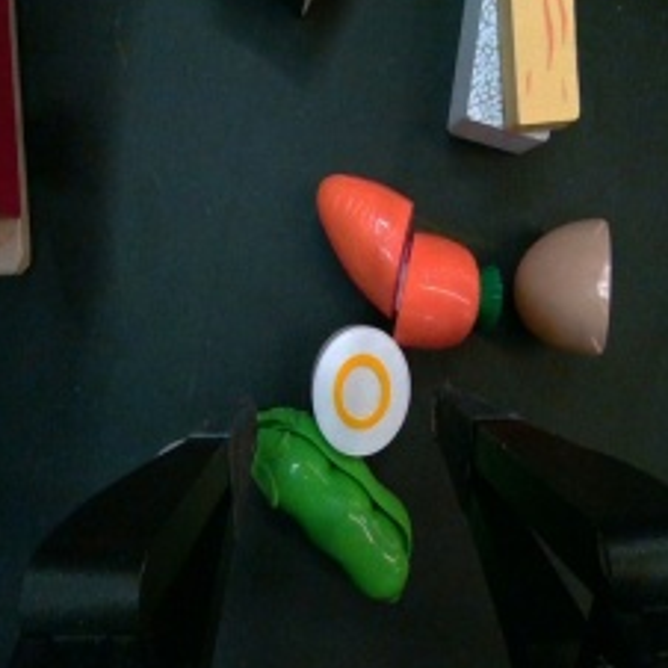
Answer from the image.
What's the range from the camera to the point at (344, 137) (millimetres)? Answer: 199 millimetres, roughly.
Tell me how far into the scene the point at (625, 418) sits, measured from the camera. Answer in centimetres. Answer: Roughly 23.2 centimetres from the viewpoint.
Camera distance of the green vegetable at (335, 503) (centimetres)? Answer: 18.0 centimetres or so.
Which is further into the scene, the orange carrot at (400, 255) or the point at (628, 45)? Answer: That's the point at (628, 45).
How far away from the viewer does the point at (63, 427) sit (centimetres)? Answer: Somewhere near 19.3 centimetres.
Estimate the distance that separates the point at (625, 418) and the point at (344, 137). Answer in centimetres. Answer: Looks like 17.2 centimetres.
